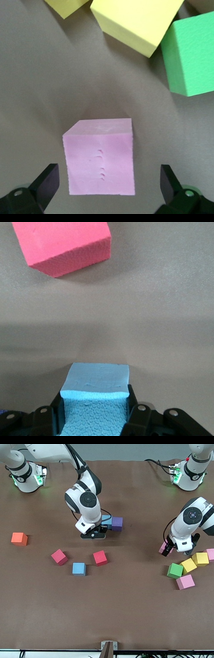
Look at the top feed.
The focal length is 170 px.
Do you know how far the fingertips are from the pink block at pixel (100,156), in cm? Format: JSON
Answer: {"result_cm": 2.3}
